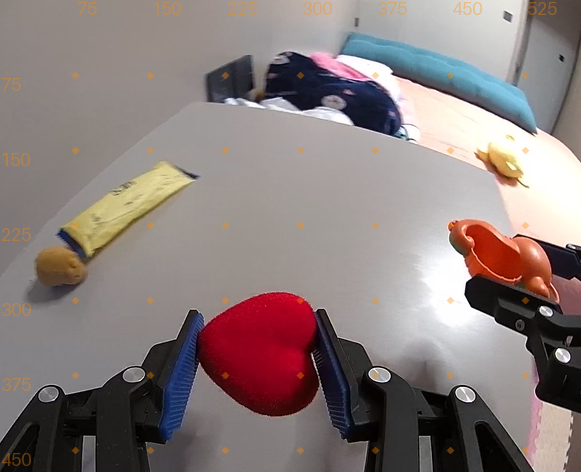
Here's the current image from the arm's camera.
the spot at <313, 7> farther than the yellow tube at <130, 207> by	63.3 cm
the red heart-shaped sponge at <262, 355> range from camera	9.5 cm
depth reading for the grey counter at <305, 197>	29.0 cm
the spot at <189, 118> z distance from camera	40.9 cm
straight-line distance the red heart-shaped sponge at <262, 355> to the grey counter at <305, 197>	21.1 cm
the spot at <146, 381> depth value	6.7 cm
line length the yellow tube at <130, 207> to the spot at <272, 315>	20.0 cm
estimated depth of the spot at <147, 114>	36.4 cm
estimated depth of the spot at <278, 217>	26.8 cm
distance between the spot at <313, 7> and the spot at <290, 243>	108.0 cm
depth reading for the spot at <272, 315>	10.5 cm
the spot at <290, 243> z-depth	24.8 cm
